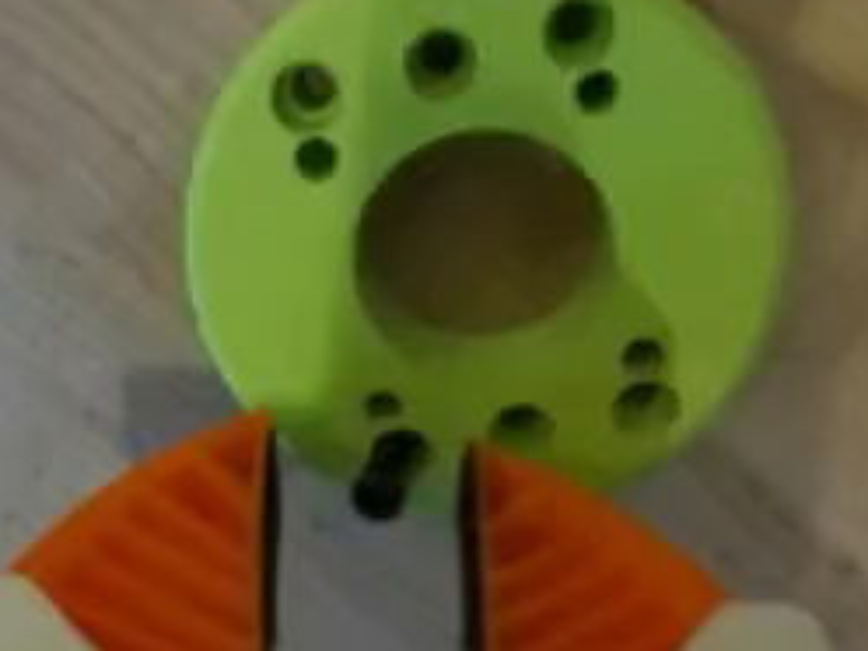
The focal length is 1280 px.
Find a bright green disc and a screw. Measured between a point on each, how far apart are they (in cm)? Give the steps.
Bright green disc: pixel (701, 201), depth ≈ 18.1 cm
Screw: pixel (386, 470), depth ≈ 20.3 cm
Offset in the image plane ≈ 5.9 cm
Depth offset = 20.3 - 18.1 = 2.2 cm
Distance = sqrt(offset in the image plane^2 + depth offset^2) = sqrt(5.9^2 + 2.2^2) = 6.3 cm
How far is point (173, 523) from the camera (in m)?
0.174
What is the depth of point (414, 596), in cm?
23.3
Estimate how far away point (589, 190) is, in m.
0.199
